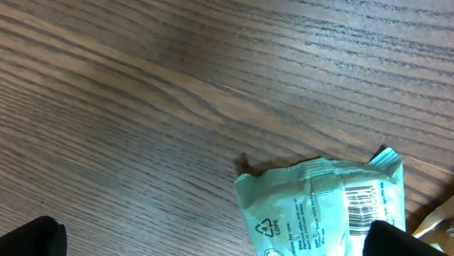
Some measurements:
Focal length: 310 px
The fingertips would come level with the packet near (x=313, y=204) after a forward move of 4.8 cm.
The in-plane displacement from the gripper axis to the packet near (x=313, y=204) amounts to 5.2 cm to the right and 2.9 cm down.
